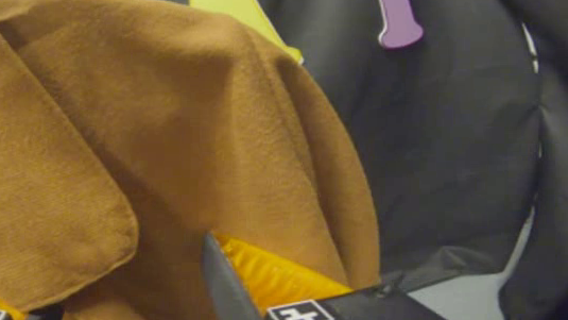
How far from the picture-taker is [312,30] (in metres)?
0.700

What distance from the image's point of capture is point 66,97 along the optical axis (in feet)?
0.332

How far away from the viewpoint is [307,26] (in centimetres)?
69.8

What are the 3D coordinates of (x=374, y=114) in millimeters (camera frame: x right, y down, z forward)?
(213, -110, 778)

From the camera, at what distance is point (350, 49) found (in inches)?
28.18

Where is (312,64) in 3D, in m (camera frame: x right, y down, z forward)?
(0.074, -0.224, 0.731)

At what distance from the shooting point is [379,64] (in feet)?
2.392

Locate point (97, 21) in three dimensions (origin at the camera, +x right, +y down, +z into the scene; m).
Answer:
(-0.062, -0.057, 0.103)

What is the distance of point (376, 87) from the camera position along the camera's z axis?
0.752 m

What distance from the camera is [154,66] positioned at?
11.9 centimetres

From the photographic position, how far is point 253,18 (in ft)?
2.264

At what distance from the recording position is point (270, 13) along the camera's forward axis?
68.8 centimetres
